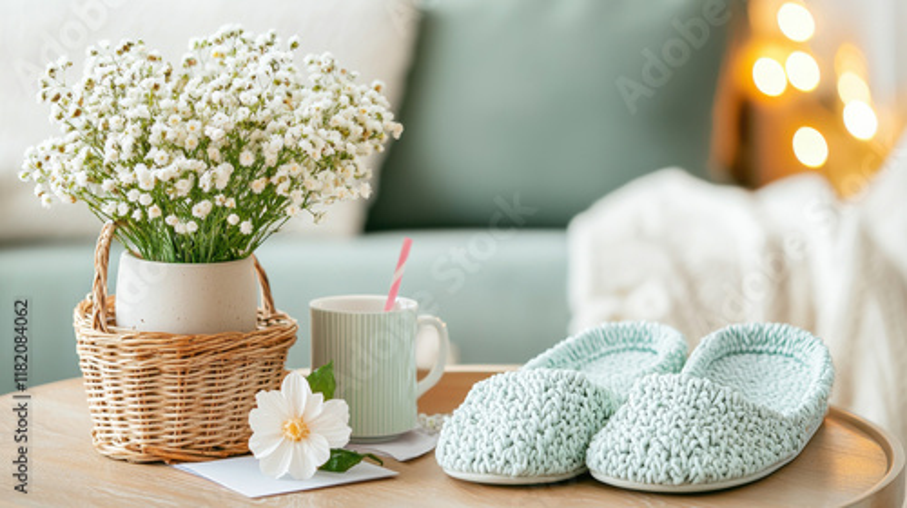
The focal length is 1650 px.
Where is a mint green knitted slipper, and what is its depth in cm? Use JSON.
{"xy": [719, 414], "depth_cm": 109.1}
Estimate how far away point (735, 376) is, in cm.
128.3
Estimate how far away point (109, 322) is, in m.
1.191
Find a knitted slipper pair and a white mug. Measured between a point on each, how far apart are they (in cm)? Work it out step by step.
Knitted slipper pair: at (646, 410), depth ≈ 109.1 cm
White mug: at (374, 360), depth ≈ 120.8 cm
Gap in the image plane ≈ 18.8 cm
Depth gap = 120.8 − 109.1 = 11.7 cm
Straight-line distance = √(gap in the image plane² + depth gap²) = √(18.8² + 11.7²) = 22.1 cm
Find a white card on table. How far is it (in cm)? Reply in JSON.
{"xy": [265, 485], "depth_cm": 110.3}
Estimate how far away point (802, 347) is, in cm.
128.2
